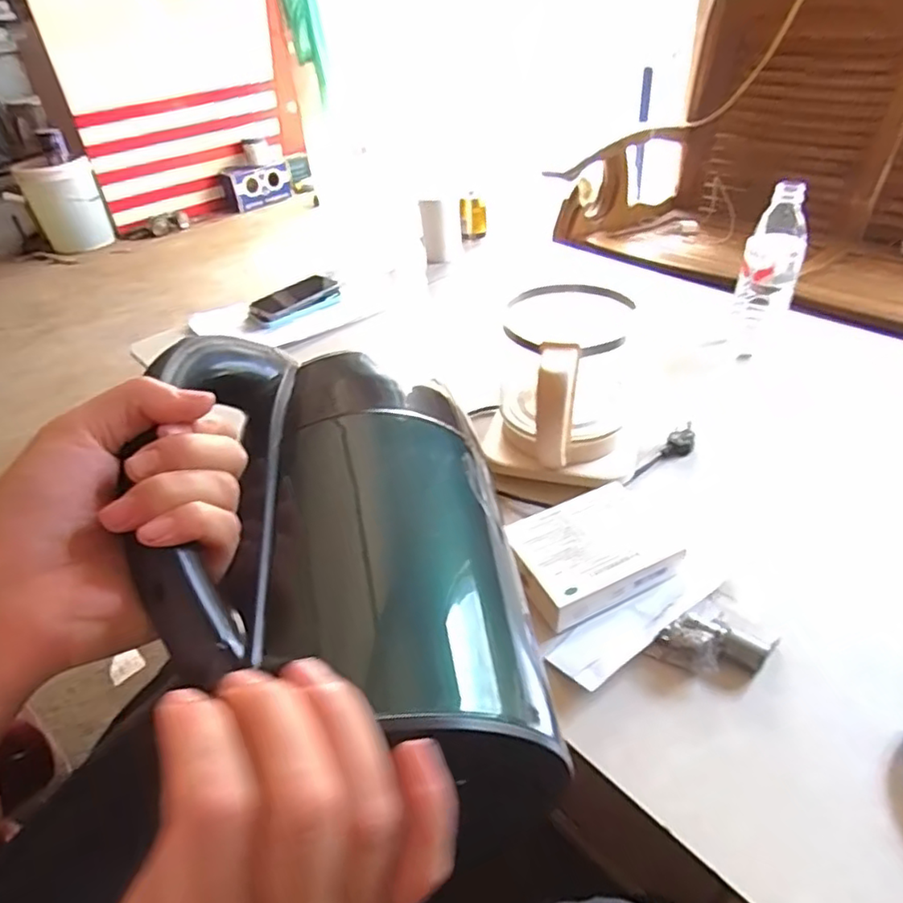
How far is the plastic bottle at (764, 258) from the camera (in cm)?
85.2
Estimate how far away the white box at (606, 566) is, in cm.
58.4
